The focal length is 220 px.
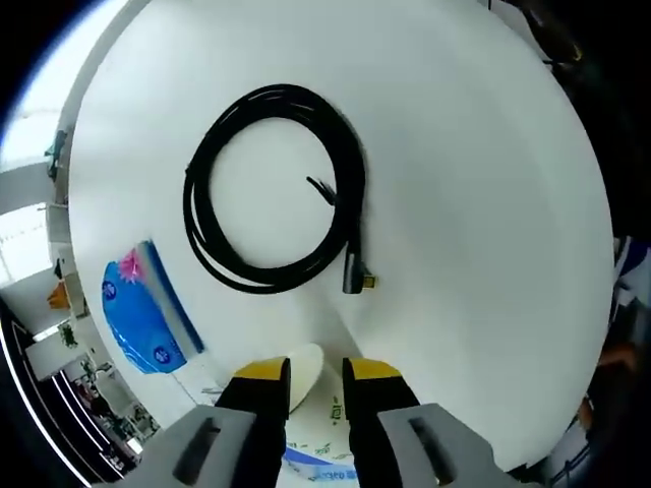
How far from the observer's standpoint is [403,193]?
115 millimetres

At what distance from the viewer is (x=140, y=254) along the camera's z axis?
17.2 cm

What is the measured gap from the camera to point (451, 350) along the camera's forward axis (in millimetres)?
125

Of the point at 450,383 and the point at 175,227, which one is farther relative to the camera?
the point at 175,227

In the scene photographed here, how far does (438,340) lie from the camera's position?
0.413 feet

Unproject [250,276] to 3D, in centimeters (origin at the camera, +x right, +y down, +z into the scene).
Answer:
(-4.8, 1.3, 14.1)

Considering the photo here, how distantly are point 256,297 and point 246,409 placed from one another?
10.2 centimetres

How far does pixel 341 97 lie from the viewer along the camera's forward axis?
0.110m

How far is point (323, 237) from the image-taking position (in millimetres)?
133

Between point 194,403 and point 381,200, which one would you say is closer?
point 381,200

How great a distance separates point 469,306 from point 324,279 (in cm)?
10.0

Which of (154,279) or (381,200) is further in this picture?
(154,279)

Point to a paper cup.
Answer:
[305, 368]

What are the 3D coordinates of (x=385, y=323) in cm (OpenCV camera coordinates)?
(4.2, 4.4, 13.4)

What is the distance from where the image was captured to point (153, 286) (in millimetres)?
173

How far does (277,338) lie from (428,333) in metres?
0.113

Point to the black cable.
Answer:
(270, 188)

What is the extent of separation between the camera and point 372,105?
0.107 meters

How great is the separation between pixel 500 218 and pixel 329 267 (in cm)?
11.8

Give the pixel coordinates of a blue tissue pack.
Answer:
(137,320)
